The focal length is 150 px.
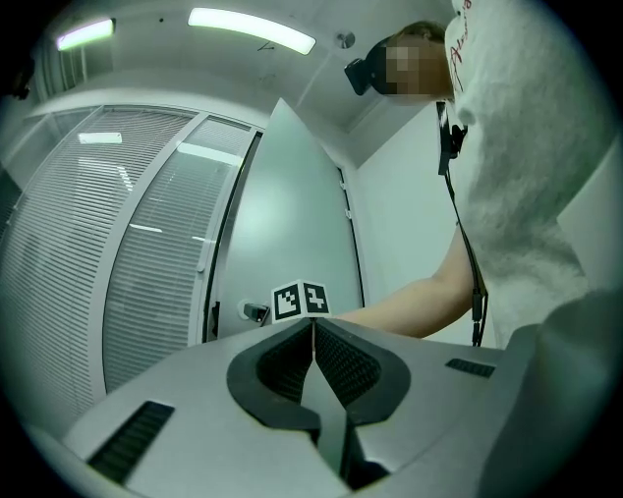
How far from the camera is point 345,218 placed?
41.01 inches

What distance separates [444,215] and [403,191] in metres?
0.38

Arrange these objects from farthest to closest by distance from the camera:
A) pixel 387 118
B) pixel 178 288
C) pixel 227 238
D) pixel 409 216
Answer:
pixel 387 118, pixel 409 216, pixel 227 238, pixel 178 288

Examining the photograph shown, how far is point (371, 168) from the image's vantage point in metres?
1.29

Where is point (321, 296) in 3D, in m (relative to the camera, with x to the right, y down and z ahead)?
(0.020, 0.092, 0.280)

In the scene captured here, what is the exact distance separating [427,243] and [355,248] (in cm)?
46.9

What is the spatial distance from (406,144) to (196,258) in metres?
1.64

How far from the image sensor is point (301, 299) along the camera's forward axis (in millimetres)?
246

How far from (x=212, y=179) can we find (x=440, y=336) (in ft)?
4.70

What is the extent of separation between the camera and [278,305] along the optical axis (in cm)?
26.4

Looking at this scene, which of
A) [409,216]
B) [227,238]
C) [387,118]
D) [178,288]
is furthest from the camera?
[387,118]

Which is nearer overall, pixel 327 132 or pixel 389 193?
pixel 389 193

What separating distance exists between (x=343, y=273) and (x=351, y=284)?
3.65 inches

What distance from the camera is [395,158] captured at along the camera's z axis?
1.06 metres

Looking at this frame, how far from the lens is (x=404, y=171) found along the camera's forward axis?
0.98 metres

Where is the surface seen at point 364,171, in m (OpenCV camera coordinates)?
(0.543, -0.805, 1.380)

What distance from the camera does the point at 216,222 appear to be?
1.910 ft

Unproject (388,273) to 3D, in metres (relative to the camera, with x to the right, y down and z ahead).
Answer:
(0.544, 0.175, 0.969)

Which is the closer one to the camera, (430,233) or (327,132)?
(430,233)

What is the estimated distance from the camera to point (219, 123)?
2.584 feet

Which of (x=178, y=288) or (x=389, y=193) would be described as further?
(x=389, y=193)

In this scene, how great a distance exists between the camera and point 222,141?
0.75m

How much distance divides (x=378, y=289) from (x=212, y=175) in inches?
47.45
